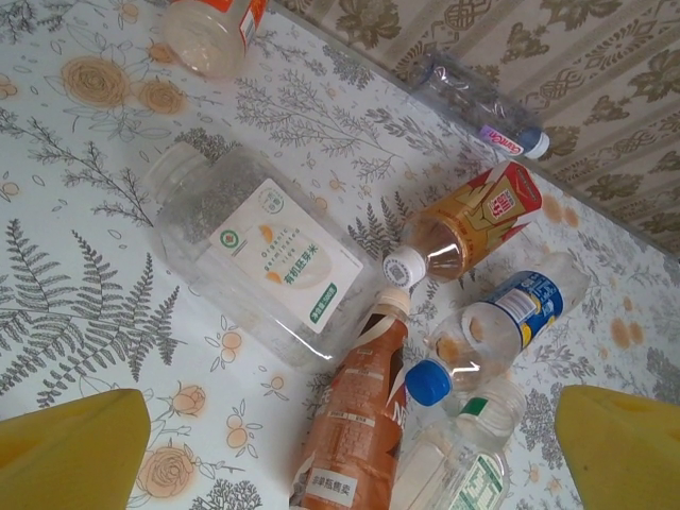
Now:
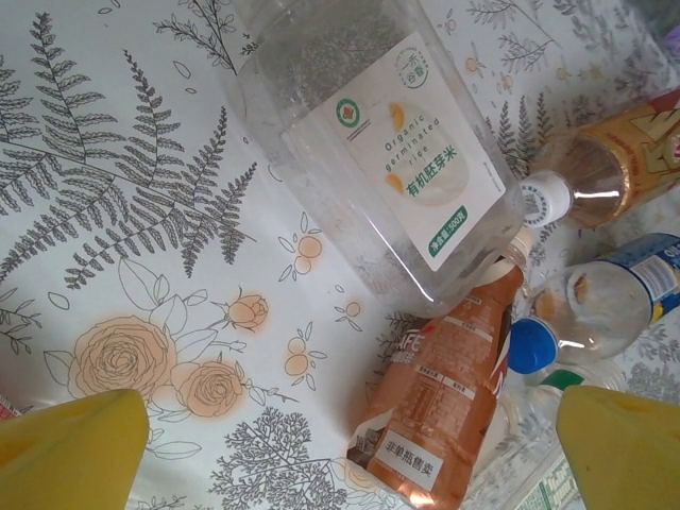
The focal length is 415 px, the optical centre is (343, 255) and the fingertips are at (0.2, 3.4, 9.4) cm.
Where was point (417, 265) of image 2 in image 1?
[303, 331]
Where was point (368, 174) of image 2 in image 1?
[251, 276]
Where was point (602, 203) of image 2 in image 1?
[449, 259]
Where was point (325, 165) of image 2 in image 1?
[221, 276]
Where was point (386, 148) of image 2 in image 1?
[262, 255]
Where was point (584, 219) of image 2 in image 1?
[445, 274]
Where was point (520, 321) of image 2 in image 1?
[419, 363]
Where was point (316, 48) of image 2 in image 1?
[212, 199]
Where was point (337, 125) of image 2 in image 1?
[223, 248]
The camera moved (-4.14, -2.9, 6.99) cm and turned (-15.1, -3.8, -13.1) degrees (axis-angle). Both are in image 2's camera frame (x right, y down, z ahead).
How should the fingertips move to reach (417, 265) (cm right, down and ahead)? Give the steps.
In image 1: (303, 331)
Lens distortion: small
Corrected for the turn = (303, 331) rotated by (15.1, 3.8, 13.1) degrees = (327, 214)
Shift in x = 327 - 417 = -90 px
Pixels from centre = 327 - 343 = -16 px
Depth = (focal length * move right - pixels from centre * move ahead) / shift = (415 * (-4.14) - (-16) * 6.99) / (-90) = (-1718.1 - (-111.84)) / (-90) = -1606.26 / (-90) = 17.8 cm
Right of the camera = (x - centre x) * depth / focal length = (417 - 343) * 17.8 / 415 = 3.2 cm
Down from the camera = (y - centre y) * depth / focal length = (265 - 255) * 17.8 / 415 = 0.4 cm
From the fingertips = (right, down, depth) - fingertips = (3.2, 0.4, 17.8) - (0.2, 3.4, 9.4) = (3.0, -3.0, 8.4) cm
Between the fingers? no
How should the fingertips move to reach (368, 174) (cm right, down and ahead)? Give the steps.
In image 1: (251, 276)
Lens distortion: small
Corrected for the turn = (251, 276) rotated by (15.1, 3.8, 13.1) degrees = (288, 148)
Shift in x = 288 - 368 = -80 px
Pixels from centre = 288 - 343 = -55 px
Depth = (focal length * move right - pixels from centre * move ahead) / shift = (415 * (-4.14) - (-55) * 6.99) / (-80) = (-1718.1 - (-384.45)) / (-80) = -1333.65 / (-80) = 16.7 cm
Right of the camera = (x - centre x) * depth / focal length = (368 - 343) * 16.7 / 415 = 1.0 cm
Down from the camera = (y - centre y) * depth / focal length = (174 - 255) * 16.7 / 415 = -3.3 cm
From the fingertips = (right, down, depth) - fingertips = (1.0, -3.3, 16.7) - (0.2, 3.4, 9.4) = (0.8, -6.7, 7.3) cm
Between the fingers? no
